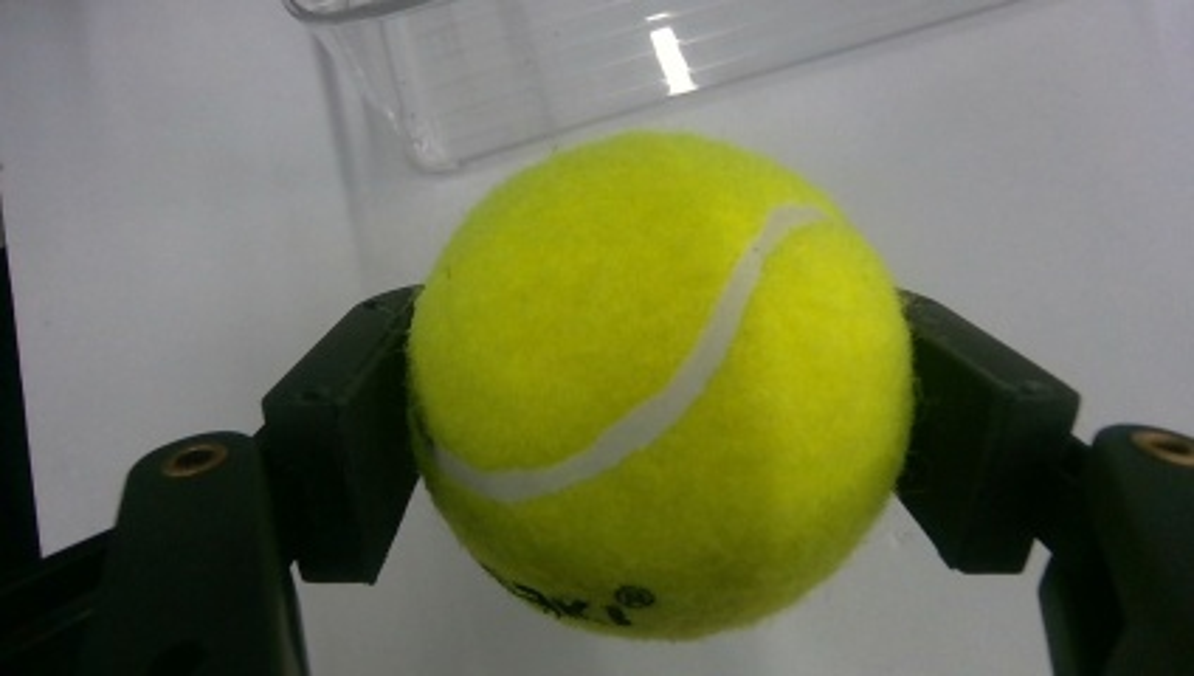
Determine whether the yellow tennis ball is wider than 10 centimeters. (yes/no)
No
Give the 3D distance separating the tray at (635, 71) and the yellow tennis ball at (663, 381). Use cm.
16.7 centimeters
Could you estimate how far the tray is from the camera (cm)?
20.3 centimeters
